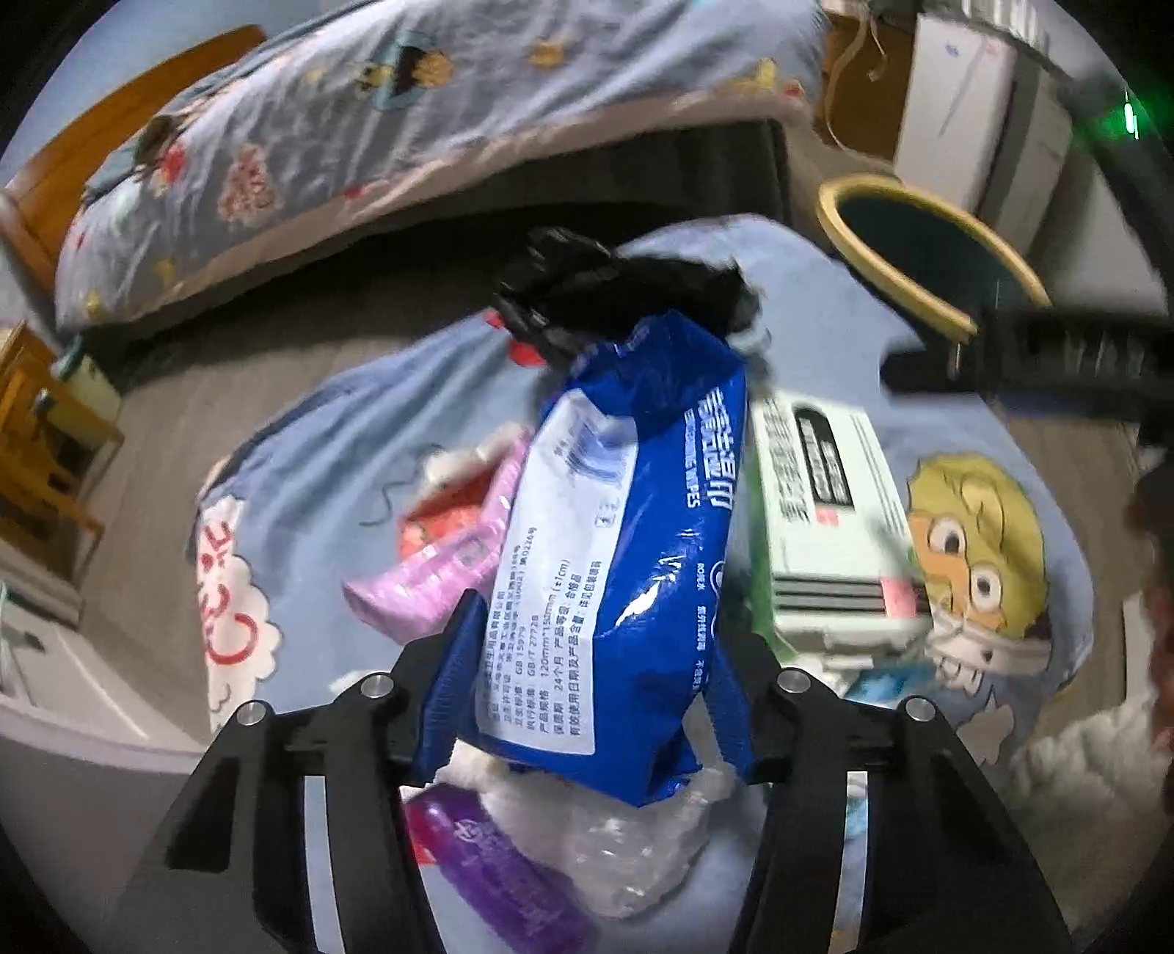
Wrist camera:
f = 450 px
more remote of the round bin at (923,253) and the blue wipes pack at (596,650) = round bin
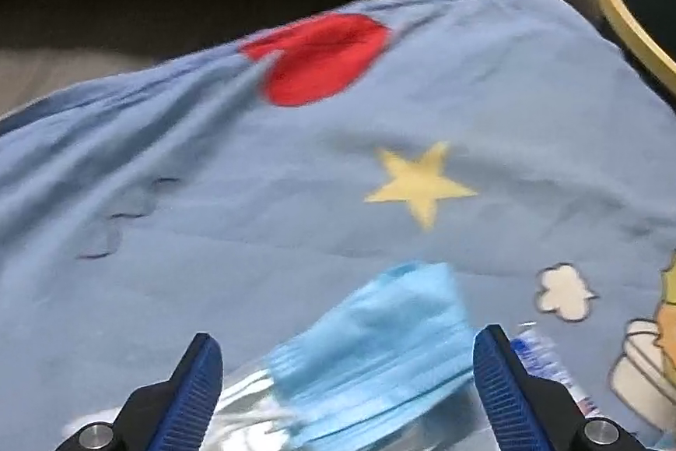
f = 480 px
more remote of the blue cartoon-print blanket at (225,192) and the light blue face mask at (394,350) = blue cartoon-print blanket
